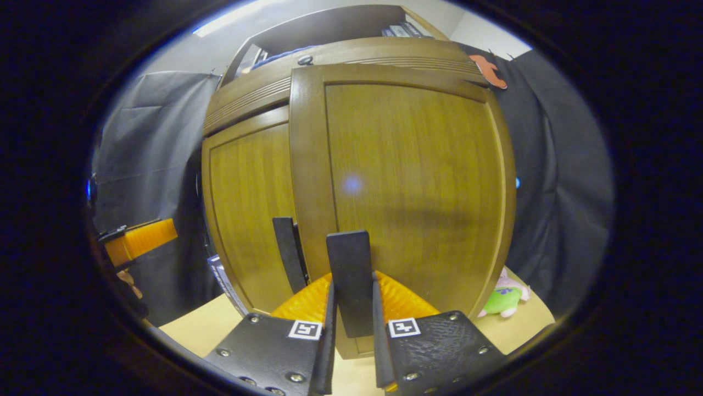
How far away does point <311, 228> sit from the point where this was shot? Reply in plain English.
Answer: Close to 0.161 m.
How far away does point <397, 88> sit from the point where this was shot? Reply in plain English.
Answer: Close to 0.152 m.
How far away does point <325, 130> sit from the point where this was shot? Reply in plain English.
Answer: Close to 0.152 m.
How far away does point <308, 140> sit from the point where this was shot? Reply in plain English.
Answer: Close to 0.151 m.
